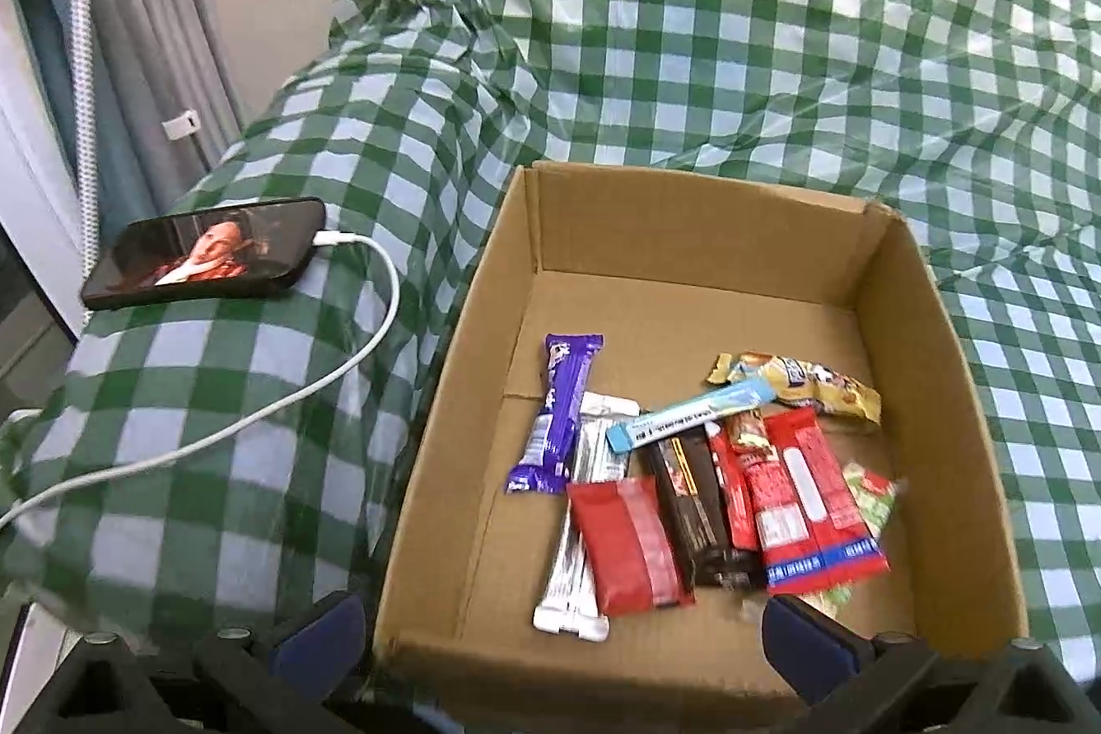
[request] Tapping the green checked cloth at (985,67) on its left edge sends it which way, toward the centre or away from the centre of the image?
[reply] Away from the centre
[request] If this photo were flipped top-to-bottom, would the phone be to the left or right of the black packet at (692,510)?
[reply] Left
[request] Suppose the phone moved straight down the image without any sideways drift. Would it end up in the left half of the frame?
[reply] Yes
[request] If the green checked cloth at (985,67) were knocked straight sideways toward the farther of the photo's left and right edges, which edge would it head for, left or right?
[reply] Left
